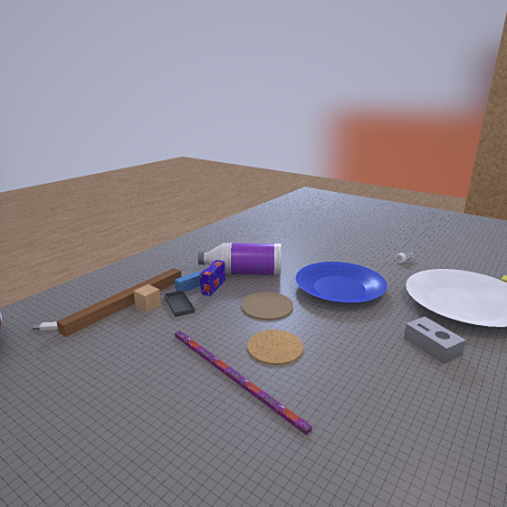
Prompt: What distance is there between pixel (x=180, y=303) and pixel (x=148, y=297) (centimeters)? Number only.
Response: 6.6

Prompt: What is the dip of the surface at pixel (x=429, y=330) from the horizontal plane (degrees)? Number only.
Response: 4

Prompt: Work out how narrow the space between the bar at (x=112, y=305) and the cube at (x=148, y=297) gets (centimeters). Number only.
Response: 1.0

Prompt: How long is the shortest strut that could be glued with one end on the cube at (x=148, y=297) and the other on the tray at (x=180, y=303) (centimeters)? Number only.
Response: 1.3

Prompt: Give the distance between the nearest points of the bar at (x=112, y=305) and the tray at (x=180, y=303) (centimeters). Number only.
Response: 3.0

